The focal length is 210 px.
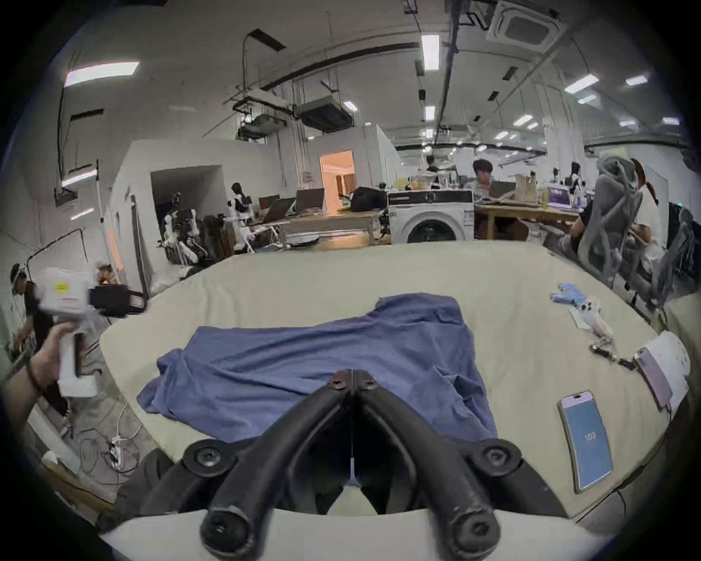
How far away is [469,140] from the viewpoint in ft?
20.602

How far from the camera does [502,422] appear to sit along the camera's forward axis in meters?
0.173

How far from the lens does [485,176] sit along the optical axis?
172.1cm

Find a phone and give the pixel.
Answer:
(585, 440)

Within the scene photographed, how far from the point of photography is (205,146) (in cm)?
341.9

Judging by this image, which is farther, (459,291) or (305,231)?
(305,231)

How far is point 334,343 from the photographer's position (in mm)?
373

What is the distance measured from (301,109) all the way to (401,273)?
5.770 m

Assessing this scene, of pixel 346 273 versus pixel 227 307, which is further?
pixel 346 273

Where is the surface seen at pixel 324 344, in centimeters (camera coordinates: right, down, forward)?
(-4.8, 11.9, 37.3)

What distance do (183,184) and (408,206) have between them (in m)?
5.842

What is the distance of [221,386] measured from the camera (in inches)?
11.20

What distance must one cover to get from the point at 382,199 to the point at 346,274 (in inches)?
32.20

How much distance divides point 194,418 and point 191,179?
604.5cm

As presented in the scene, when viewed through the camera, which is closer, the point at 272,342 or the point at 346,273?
the point at 272,342

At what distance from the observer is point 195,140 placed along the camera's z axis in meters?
3.135

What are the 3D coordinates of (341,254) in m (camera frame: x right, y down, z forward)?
(-0.044, -0.133, 1.041)

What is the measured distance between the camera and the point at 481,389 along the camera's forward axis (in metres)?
0.214
